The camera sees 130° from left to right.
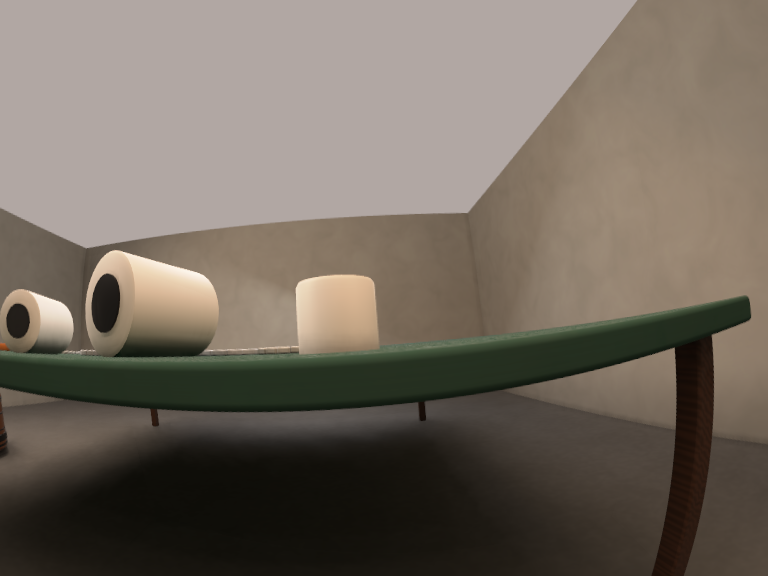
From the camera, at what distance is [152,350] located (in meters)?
0.629

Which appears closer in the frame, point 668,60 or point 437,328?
point 668,60

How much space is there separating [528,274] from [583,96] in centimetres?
186.4

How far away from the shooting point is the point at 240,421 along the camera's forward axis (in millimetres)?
3240

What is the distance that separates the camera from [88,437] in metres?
1.951

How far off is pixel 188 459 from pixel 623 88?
3907 millimetres

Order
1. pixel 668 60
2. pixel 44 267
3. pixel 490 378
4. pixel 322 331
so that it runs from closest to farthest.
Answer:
pixel 490 378 < pixel 322 331 < pixel 668 60 < pixel 44 267

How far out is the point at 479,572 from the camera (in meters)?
0.746

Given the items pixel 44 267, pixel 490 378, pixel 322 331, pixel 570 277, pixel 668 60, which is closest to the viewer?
pixel 490 378

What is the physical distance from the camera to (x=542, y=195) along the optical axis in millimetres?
2862

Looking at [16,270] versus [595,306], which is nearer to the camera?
[595,306]

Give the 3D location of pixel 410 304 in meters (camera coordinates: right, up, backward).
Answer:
(0.365, -0.227, -4.629)

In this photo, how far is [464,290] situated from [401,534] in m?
3.941

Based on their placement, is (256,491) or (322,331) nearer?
(322,331)

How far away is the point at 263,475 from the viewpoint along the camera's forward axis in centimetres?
171.4

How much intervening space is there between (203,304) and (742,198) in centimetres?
221.8

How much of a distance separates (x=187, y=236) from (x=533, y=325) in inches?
191.79

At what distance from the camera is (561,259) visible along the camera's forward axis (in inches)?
105.17

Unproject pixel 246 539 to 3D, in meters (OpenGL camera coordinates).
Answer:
(-0.537, -0.982, -0.983)

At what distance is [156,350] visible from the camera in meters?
0.641

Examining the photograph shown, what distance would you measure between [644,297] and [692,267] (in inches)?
17.52

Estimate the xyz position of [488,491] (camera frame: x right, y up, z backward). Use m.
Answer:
(0.491, -0.955, -1.333)

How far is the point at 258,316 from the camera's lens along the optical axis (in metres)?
4.421
